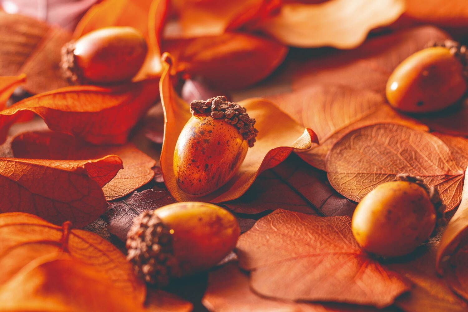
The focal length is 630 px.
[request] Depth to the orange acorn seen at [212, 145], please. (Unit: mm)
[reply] ~158 mm
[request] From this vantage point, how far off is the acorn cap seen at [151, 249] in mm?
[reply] ~136 mm
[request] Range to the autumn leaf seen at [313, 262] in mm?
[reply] ~142 mm
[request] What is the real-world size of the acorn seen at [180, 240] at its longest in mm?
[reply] ~25 mm
